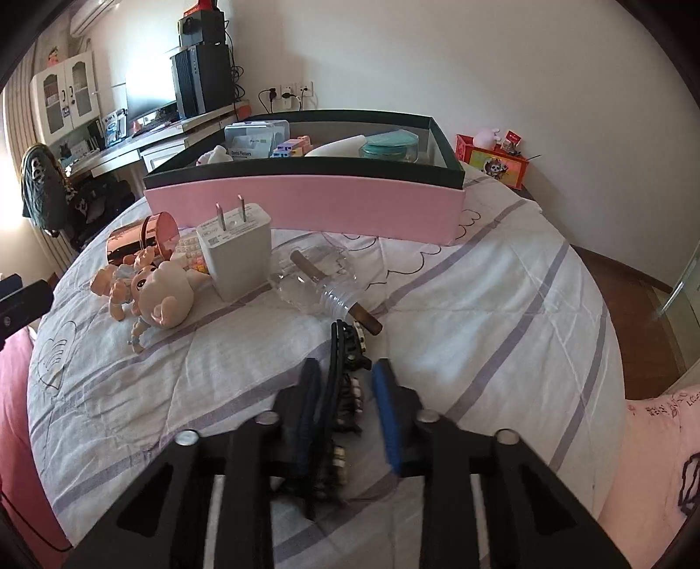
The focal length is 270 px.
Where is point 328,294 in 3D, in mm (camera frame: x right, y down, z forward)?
(-8, -3, 141)

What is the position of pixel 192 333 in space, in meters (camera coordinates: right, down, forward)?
(-0.088, 0.019, 0.137)

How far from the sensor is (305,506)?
7.8 cm

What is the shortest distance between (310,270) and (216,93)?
1344 mm

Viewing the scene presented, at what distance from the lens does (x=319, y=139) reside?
1.140 ft

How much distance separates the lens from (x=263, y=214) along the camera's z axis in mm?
140

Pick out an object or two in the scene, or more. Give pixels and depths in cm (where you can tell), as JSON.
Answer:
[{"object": "pink box", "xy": [306, 206], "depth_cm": 18.6}, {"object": "clear bottle", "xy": [326, 285]}, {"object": "round table", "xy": [503, 307], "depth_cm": 14.4}]

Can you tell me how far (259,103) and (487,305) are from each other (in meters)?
1.50

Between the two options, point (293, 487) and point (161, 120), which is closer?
point (293, 487)

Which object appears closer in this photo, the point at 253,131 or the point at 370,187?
the point at 370,187

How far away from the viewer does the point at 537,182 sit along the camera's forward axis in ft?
3.65

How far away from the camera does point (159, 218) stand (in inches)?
6.09

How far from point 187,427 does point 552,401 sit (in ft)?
0.59

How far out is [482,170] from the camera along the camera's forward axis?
1.00 metres

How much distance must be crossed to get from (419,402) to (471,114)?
4.641 feet

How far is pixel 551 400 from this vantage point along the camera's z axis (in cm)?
10.1

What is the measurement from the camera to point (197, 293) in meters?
0.16

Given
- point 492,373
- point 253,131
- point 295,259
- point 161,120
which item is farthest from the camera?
point 161,120
